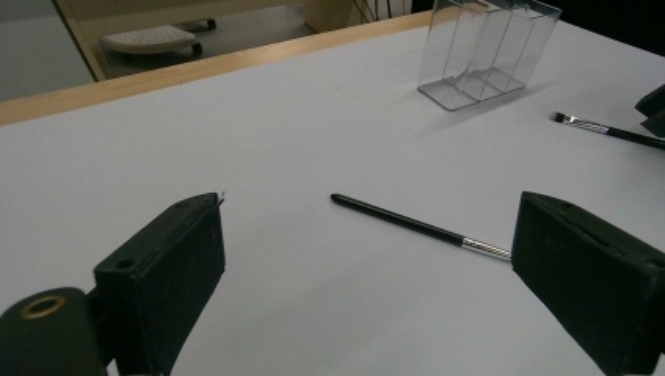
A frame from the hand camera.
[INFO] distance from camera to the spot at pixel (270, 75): 41cm.
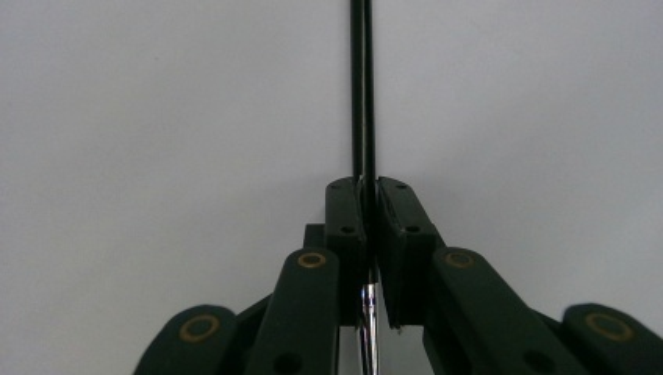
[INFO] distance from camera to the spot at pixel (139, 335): 11cm.
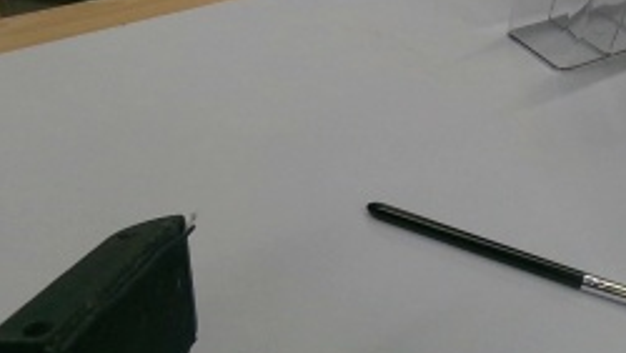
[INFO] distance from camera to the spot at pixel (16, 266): 25cm.
